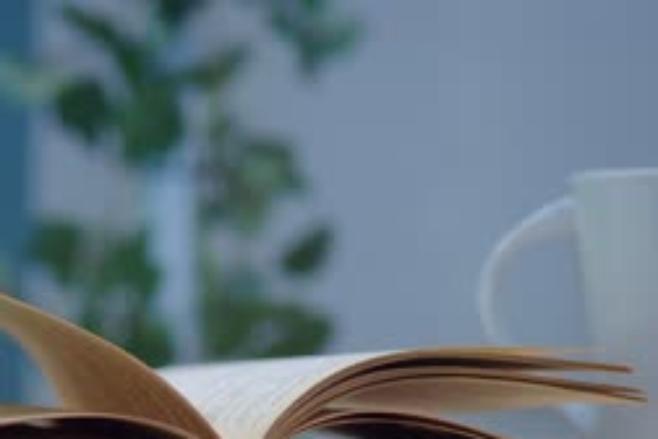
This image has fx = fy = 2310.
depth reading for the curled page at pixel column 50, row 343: 0.620 m
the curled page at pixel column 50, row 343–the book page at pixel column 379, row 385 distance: 0.091 m
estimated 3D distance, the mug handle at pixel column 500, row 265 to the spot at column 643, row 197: 0.069 m
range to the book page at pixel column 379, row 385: 0.629 m
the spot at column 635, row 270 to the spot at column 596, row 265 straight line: 0.014 m
